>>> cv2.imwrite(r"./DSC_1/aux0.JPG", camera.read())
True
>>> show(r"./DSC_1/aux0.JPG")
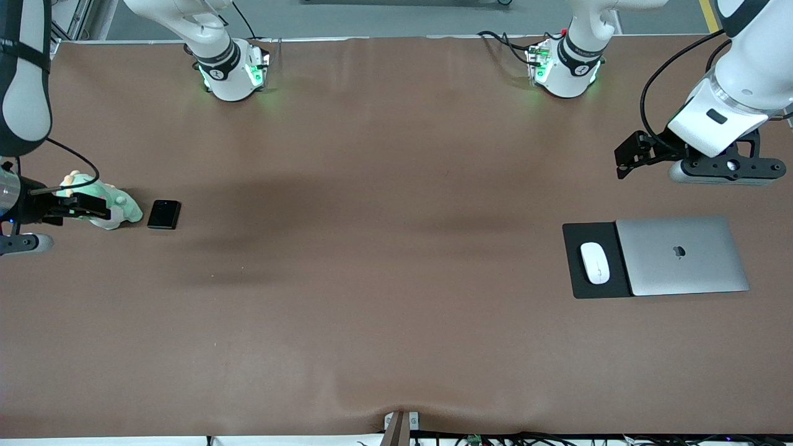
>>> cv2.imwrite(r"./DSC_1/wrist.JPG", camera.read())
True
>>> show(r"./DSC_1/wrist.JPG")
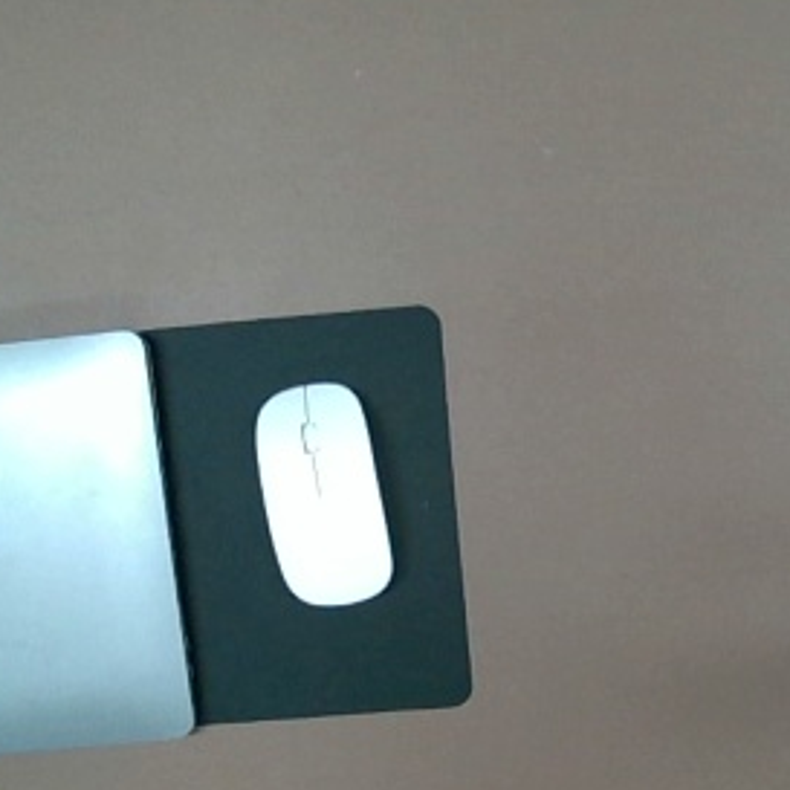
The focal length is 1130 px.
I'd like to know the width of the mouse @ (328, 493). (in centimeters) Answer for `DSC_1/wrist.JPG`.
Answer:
5.9 centimetres
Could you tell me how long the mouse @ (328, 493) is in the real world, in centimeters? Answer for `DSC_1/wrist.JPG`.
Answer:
11.3 centimetres
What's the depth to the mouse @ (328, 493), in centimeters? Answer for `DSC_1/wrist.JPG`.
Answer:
56.7 centimetres
